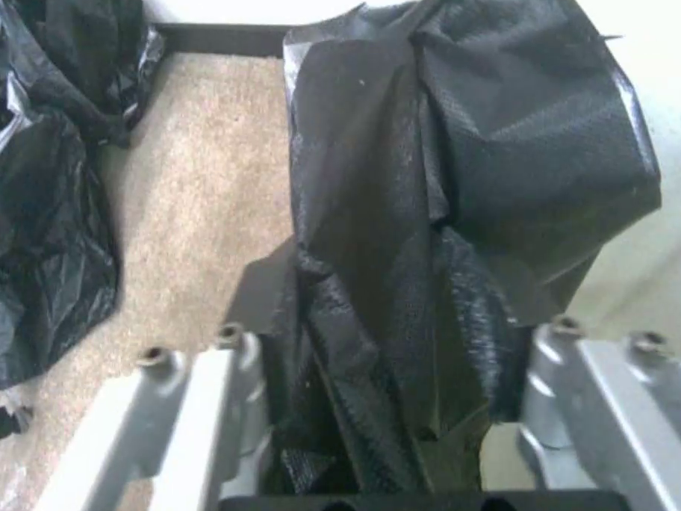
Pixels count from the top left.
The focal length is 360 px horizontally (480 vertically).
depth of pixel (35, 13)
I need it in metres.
0.54 metres
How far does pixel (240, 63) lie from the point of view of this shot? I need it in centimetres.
67 centimetres
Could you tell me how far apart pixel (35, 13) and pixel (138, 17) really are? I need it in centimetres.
15 centimetres
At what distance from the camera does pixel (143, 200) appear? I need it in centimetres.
64 centimetres
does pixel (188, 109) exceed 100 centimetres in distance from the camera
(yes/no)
No
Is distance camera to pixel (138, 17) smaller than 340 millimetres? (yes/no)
No
